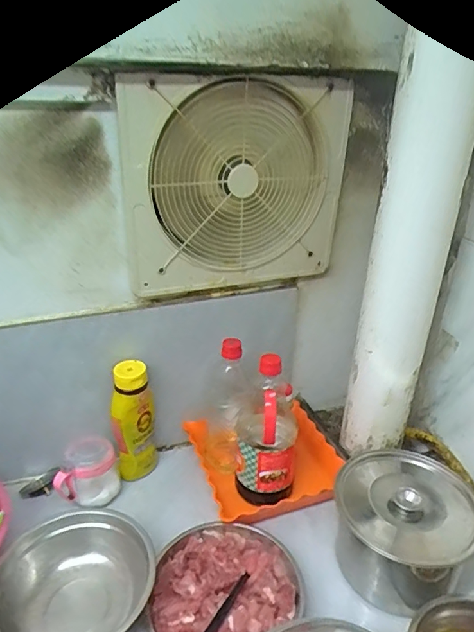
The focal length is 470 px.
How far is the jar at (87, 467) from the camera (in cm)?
79.3
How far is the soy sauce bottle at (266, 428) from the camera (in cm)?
76.1
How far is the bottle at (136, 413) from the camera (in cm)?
82.0
